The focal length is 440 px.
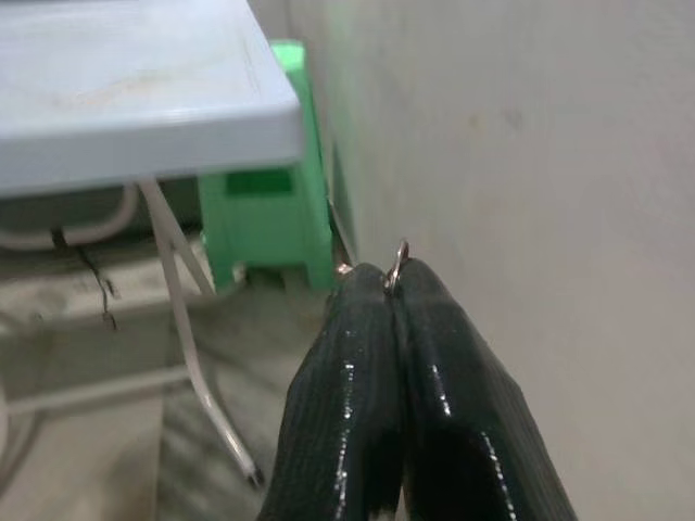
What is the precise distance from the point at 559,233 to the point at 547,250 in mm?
21

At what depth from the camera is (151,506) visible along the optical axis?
0.80m

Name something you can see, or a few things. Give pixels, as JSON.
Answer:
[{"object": "keys", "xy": [399, 261]}]

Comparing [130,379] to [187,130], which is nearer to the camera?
[187,130]

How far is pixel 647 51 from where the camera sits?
0.24 meters

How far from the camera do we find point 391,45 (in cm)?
63.6

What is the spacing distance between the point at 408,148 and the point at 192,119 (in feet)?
1.28

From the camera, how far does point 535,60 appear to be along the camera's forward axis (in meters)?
0.33

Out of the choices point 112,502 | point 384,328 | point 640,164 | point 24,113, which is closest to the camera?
point 384,328

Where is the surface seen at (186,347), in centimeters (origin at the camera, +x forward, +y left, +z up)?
(83.2, 30.3, -17.4)

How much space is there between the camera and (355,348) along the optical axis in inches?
2.59

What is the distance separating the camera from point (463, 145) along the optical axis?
46.6 cm

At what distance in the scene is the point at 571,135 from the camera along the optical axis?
310mm

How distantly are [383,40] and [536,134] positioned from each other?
404mm

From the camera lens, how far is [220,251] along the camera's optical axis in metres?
1.15

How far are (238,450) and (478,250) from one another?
61.9 cm

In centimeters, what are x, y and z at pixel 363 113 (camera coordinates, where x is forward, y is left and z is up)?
(84.9, -3.0, 27.2)

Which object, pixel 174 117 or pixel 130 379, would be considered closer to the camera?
pixel 174 117
